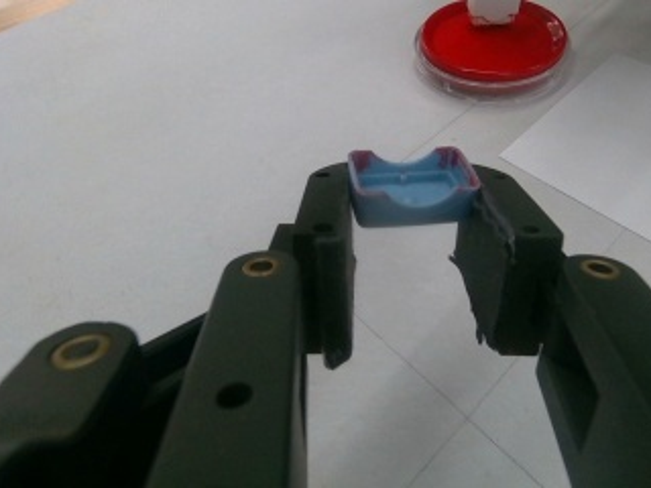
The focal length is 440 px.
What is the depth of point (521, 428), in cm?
13.4
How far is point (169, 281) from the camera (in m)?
0.173
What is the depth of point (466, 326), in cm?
15.4
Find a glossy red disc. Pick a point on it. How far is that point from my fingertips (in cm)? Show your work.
Where the fingertips would meet: pixel (396, 225), depth ≈ 10.8 cm
Glossy red disc: pixel (507, 53), depth ≈ 22.4 cm
Forward = object depth − fingertip depth = 22.4 − 10.8 = 11.6 cm
Right of the fingertips ≈ 6.2 cm
Down from the fingertips ≈ -9.3 cm
Total distance = √(forward² + right² + down²) = √(11.6² + 6.2² + (-9.3)²) = 16.1 cm
